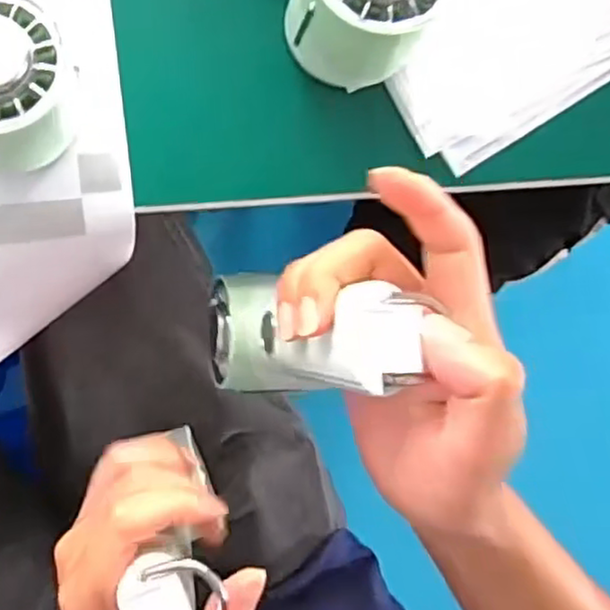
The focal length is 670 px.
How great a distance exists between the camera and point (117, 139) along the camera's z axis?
30.2 cm

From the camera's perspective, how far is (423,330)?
26.0cm

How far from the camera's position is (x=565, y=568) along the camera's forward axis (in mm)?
350

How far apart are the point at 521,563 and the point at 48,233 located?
0.834 ft

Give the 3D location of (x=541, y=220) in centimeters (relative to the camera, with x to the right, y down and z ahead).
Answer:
(18.9, -7.9, 62.2)

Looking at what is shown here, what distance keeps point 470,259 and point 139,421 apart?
256 mm

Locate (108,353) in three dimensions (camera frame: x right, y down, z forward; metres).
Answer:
(-0.131, 0.030, 0.424)

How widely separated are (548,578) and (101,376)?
261 millimetres

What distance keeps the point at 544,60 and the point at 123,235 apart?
23.1cm

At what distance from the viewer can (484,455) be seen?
269 millimetres

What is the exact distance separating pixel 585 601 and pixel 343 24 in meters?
0.28

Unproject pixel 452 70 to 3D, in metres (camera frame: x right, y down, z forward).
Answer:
(0.069, -0.120, 0.345)

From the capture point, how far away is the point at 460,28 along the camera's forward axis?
1.129ft

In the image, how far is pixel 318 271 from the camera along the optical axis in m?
0.26

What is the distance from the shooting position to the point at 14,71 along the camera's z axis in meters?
0.23

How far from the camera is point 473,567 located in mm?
327

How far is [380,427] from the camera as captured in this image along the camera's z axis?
0.31m

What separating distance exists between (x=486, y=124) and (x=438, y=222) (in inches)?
4.52
